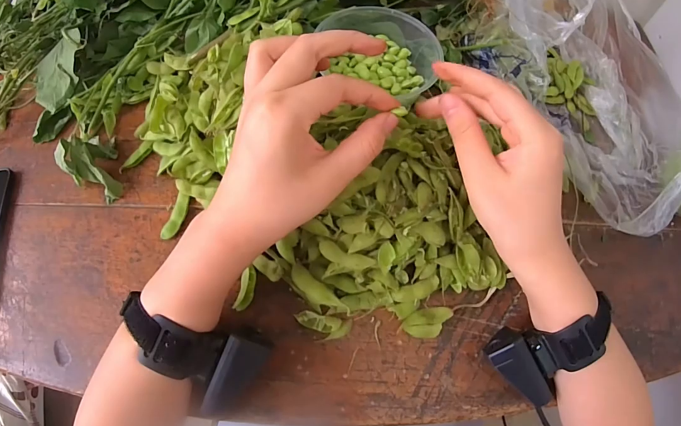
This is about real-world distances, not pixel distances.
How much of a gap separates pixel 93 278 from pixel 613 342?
1.437ft

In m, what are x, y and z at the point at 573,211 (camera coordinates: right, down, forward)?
(0.237, -0.004, 0.343)

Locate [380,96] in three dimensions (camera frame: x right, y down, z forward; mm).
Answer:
(24, -72, 229)

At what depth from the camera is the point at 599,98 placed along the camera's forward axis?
0.38 m

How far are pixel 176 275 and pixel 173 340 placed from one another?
0.04 meters

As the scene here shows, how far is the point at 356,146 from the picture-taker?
0.23 meters

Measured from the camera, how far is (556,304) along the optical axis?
0.743 ft

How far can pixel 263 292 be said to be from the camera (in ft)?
0.99

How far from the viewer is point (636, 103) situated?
1.251 feet

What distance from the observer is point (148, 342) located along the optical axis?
20.9cm

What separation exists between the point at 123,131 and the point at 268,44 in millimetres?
229

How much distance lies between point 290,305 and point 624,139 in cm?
42.7

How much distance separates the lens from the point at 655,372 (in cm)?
28.5

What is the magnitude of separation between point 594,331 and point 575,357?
0.91 inches

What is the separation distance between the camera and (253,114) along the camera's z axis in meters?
0.20

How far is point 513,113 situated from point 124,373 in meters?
0.29

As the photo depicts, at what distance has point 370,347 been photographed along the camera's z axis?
0.29 metres

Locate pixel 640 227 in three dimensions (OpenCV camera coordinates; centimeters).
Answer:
(30.3, 1.1, 30.5)
